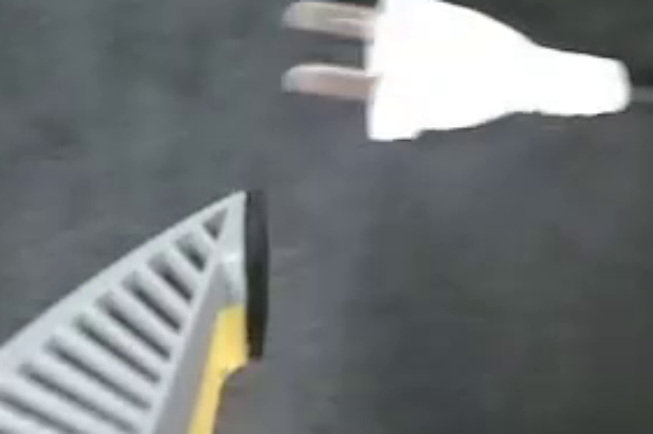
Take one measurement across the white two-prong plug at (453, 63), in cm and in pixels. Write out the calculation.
Physical span ≈ 2.1 cm
Edges: (446, 1), (462, 128)
Apparent span = √((462 - 446)² + (128 - 1)²) = 128 px
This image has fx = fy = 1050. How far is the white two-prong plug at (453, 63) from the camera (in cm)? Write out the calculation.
Distance from the camera = focal length × physical span / apparent span = 1050 × 2.1 / 128 = 17.2 cm
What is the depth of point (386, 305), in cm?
19.5
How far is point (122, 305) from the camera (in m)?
0.107
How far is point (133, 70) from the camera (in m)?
0.180
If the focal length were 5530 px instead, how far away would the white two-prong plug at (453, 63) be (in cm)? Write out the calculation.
Distance from the camera = focal length × physical span / apparent span = 5530 × 2.1 / 128 = 90.7 cm
